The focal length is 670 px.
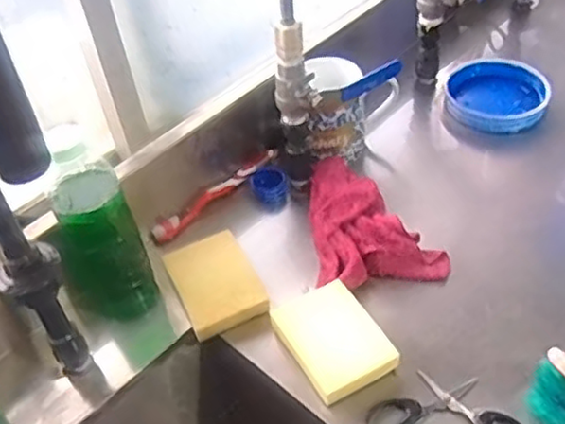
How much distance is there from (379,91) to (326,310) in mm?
281

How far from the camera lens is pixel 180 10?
2.408ft

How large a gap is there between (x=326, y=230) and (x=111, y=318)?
232mm

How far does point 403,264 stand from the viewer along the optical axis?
649 mm

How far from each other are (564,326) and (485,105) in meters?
0.311

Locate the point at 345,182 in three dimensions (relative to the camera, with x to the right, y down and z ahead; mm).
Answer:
(67, -31, 707)

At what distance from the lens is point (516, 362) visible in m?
0.601

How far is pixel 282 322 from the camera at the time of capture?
60.8 centimetres

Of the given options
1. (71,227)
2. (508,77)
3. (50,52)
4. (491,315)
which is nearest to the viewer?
(71,227)

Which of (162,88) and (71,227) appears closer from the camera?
(71,227)

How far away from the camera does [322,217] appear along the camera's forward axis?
0.688 metres

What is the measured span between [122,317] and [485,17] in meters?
0.713

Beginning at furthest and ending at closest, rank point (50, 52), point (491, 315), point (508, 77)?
point (508, 77), point (50, 52), point (491, 315)

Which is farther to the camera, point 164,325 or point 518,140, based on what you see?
point 518,140

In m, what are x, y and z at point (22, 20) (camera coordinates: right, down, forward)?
(-0.254, -0.187, 0.651)

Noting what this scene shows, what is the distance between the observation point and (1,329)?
62.6cm

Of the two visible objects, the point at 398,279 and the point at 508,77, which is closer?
the point at 398,279

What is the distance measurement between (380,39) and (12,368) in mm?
566

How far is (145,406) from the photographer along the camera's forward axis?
34.65 inches

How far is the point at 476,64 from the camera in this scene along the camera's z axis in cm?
84.3

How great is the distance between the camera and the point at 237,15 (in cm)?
78.0

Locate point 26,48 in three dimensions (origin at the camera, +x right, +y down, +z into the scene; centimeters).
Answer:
(-25.7, -16.4, 67.0)

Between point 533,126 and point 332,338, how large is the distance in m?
0.391
